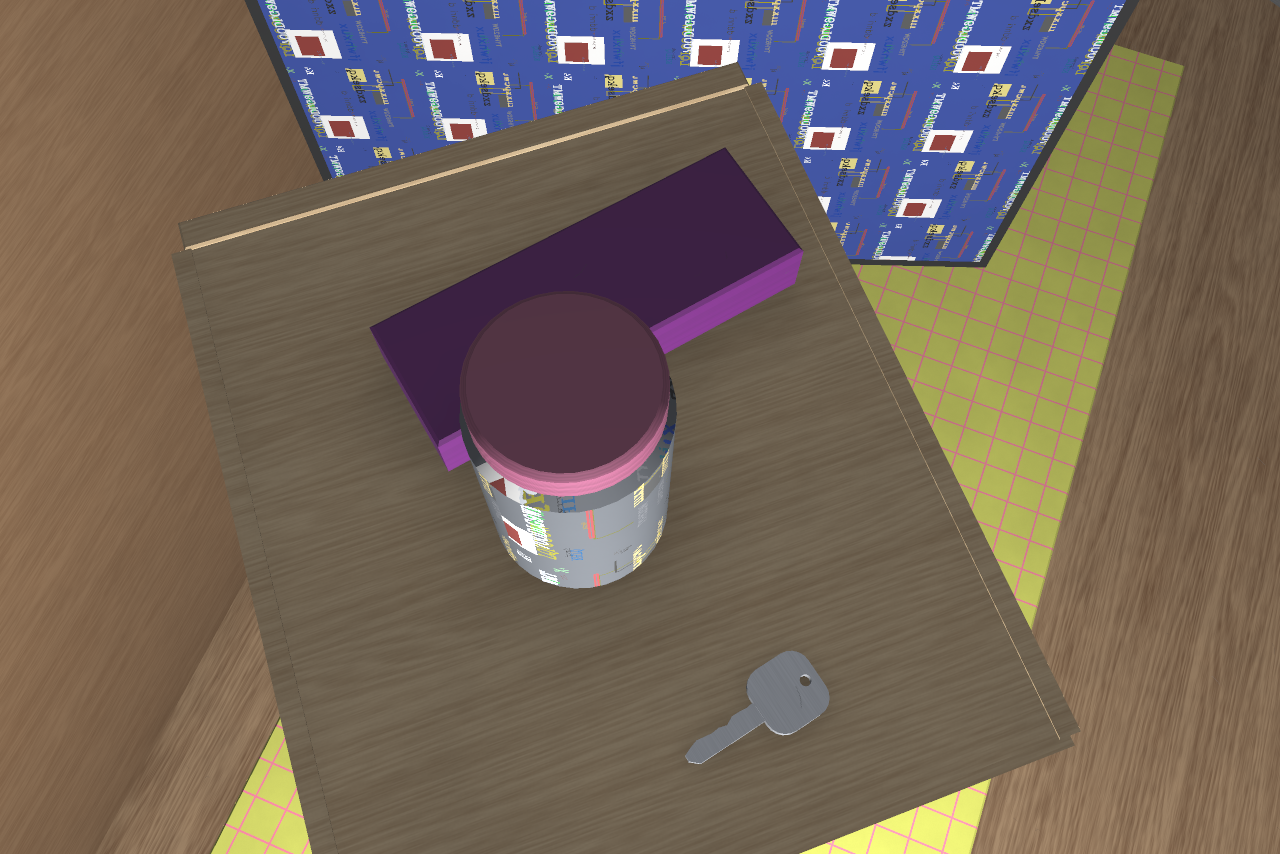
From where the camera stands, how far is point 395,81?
2.717 ft

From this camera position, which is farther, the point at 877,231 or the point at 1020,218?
the point at 1020,218

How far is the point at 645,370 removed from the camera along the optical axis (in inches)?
12.15

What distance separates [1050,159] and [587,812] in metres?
1.020

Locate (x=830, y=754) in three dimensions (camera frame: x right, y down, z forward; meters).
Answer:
(0.064, 0.110, 0.379)

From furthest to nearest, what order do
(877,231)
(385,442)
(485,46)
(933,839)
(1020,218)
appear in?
1. (1020,218)
2. (877,231)
3. (933,839)
4. (485,46)
5. (385,442)

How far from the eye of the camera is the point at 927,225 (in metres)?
0.991

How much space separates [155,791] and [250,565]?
1350 millimetres

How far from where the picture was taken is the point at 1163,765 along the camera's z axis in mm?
1580

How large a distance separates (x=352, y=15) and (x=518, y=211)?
390mm

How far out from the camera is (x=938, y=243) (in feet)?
3.341

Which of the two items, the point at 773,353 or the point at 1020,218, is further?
the point at 1020,218

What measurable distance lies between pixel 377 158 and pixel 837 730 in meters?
0.684

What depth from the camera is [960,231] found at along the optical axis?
99.9 cm

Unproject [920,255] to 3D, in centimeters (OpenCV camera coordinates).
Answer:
(25.8, -15.8, 103.8)

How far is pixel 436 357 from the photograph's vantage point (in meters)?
0.403

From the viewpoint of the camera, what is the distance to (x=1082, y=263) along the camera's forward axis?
3.748ft
